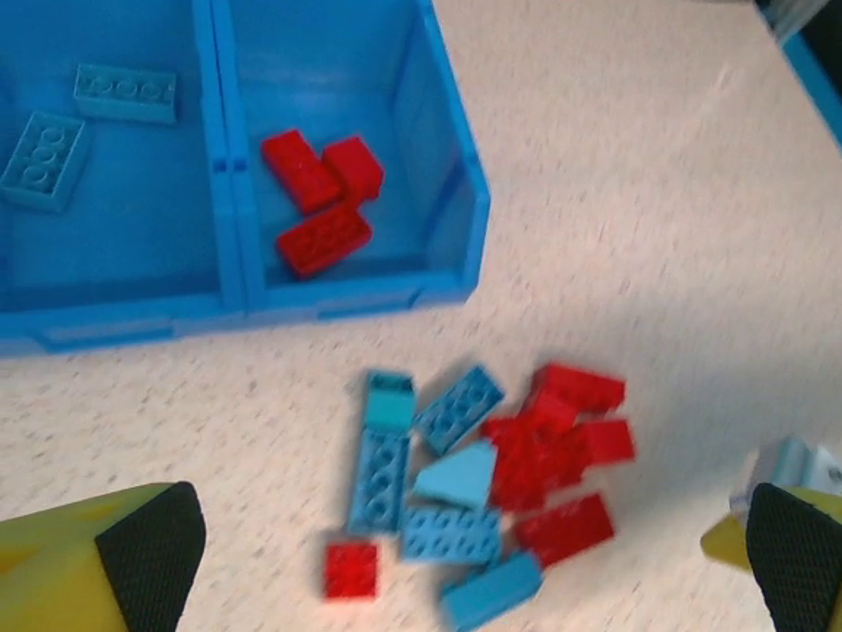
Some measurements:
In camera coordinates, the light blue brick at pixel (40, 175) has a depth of 37.5 centimeters.
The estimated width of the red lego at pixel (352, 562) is 3.1 centimeters.
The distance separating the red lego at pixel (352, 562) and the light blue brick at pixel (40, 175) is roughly 32.6 centimeters.
